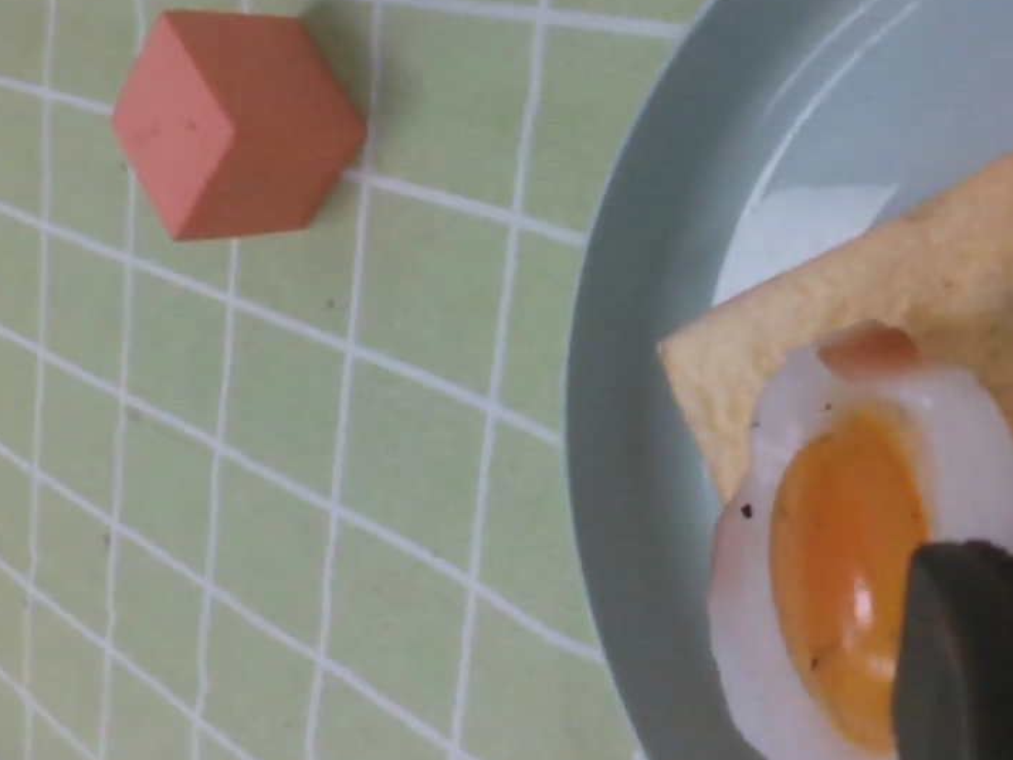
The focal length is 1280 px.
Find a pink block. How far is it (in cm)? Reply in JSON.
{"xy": [236, 118], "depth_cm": 26.5}
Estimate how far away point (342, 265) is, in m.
0.300
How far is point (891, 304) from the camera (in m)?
0.179
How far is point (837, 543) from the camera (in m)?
0.158
